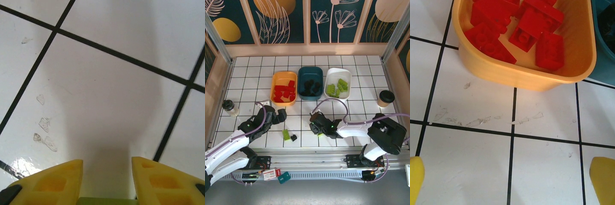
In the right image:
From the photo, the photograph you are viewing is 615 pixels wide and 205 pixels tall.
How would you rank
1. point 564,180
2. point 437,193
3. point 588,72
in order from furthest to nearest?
point 564,180 → point 588,72 → point 437,193

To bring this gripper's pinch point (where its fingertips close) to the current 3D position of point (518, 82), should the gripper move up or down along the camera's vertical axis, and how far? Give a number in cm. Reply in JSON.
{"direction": "up", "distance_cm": 5.8}

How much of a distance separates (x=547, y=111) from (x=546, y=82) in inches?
2.37

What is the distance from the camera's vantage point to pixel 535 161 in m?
0.20

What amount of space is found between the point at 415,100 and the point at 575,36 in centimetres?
21.6

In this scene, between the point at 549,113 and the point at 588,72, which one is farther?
the point at 549,113

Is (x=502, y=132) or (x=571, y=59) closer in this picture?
(x=502, y=132)

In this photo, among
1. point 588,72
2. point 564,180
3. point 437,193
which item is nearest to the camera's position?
point 437,193

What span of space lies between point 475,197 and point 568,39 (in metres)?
0.23

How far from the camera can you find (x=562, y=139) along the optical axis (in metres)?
0.23

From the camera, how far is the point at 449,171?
0.554 ft

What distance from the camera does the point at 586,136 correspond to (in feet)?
0.80

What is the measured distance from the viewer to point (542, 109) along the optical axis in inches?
9.07

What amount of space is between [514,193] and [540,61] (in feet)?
0.55

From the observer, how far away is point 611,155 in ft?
0.81

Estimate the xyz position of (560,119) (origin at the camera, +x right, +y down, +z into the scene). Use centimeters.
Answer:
(6.7, 2.3, 23.6)

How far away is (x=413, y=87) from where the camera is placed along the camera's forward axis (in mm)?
180

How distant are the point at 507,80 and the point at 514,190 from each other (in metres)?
0.12

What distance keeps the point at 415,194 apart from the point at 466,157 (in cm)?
9.5

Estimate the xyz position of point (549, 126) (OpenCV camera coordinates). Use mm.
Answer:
(49, 31, 227)

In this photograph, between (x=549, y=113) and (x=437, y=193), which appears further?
(x=549, y=113)

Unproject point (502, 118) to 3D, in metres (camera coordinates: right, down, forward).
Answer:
(-0.012, 0.019, 0.207)

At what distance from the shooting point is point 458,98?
0.20 m

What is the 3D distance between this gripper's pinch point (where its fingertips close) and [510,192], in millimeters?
111

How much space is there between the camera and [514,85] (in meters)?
0.21

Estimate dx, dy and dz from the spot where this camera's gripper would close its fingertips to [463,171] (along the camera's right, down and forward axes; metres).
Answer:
(-0.048, 0.038, 0.080)

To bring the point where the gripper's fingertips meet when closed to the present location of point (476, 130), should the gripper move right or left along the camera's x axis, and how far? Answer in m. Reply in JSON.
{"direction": "left", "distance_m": 0.038}
